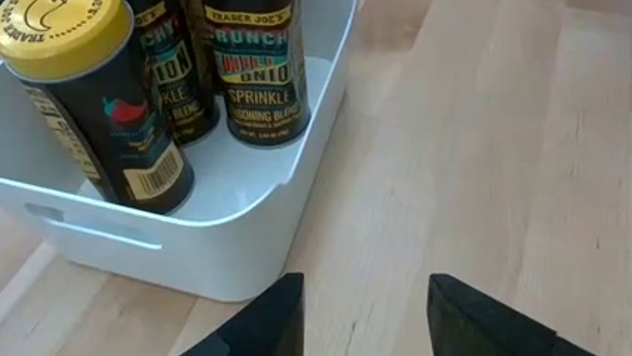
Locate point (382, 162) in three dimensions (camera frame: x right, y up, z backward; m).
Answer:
(0.037, 0.008, -0.277)

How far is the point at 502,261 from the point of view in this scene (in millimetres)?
236

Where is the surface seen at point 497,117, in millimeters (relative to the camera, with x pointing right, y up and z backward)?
(110, 36, -296)

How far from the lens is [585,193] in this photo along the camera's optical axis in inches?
10.24

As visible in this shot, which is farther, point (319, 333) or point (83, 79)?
point (319, 333)

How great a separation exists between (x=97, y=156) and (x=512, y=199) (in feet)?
0.69

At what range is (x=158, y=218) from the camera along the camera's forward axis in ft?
0.52

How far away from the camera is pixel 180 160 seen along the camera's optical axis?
9.65 inches

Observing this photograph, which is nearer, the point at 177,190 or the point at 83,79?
the point at 83,79

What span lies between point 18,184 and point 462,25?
30.1 centimetres

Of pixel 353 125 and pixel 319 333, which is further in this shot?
pixel 353 125

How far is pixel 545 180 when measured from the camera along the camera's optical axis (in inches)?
10.49

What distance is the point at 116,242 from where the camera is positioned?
192 mm

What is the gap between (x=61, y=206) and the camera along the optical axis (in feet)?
0.57

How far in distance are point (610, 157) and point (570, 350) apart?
24.8 centimetres

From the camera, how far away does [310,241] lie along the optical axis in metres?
0.25

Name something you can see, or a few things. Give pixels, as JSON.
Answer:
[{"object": "yellow jars", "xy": [149, 54]}]

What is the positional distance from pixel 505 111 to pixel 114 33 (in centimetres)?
22.5
